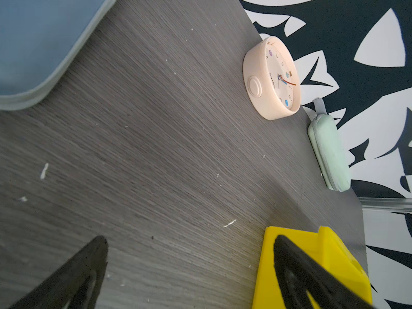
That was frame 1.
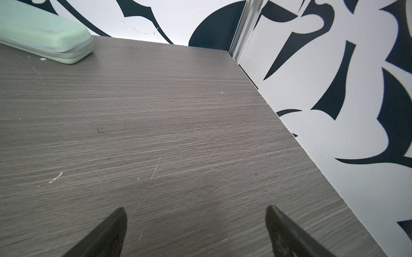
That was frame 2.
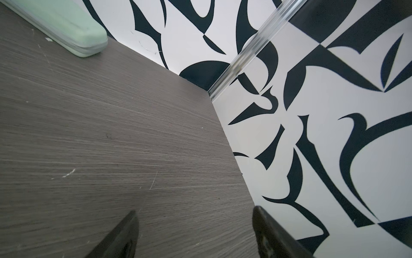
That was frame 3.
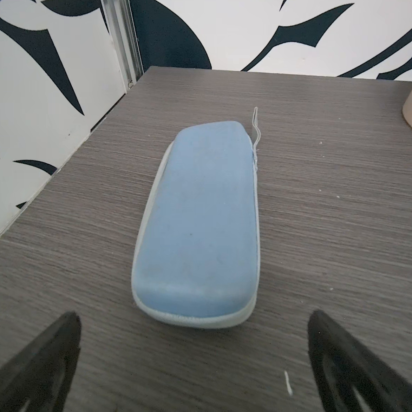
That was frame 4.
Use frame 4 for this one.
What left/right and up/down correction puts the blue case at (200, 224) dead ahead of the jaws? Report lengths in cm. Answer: I'd say 1.1 cm right and 0.5 cm up.
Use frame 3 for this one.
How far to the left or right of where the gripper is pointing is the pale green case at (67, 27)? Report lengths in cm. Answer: My estimate is 19.5 cm left.
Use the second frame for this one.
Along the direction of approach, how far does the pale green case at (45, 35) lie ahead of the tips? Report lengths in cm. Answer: I'd say 18.7 cm.
